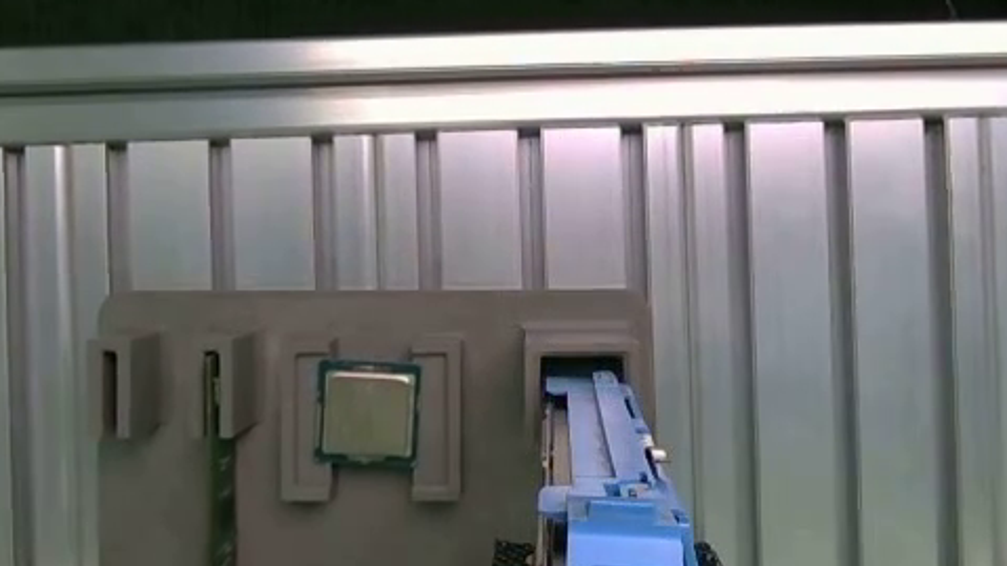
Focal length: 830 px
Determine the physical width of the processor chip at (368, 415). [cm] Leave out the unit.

4

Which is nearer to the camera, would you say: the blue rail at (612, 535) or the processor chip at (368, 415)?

blue rail

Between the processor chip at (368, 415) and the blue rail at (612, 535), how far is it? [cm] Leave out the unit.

18

